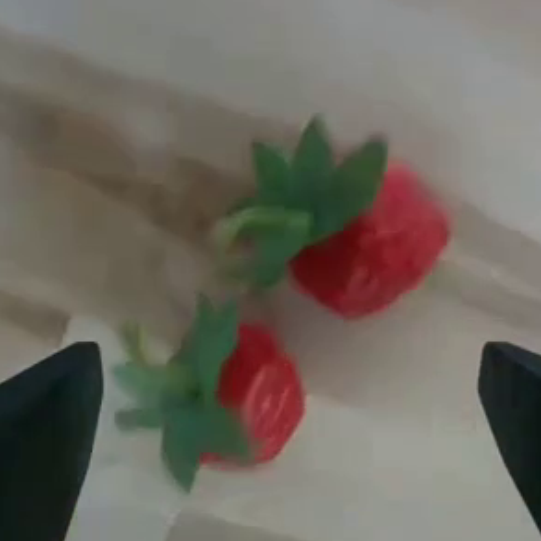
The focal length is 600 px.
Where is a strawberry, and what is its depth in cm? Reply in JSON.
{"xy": [342, 222], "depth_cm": 10.5}
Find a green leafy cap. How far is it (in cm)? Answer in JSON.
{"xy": [314, 194], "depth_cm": 11.0}
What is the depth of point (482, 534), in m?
0.171
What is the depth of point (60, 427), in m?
0.084
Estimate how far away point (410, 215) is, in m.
0.110
